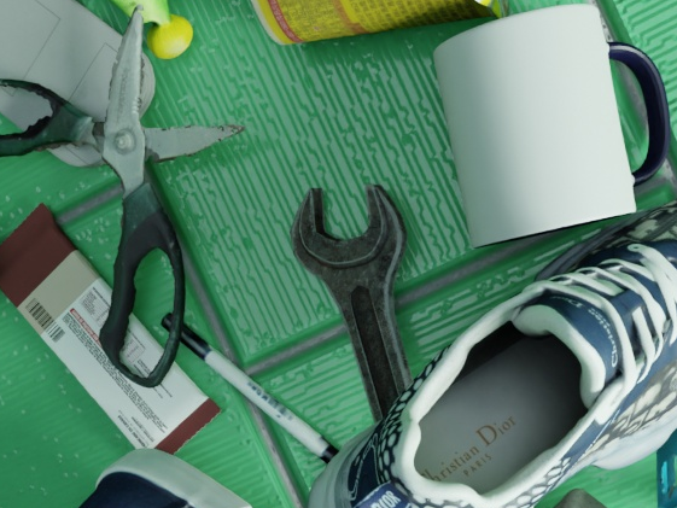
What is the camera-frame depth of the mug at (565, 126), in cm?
53.6
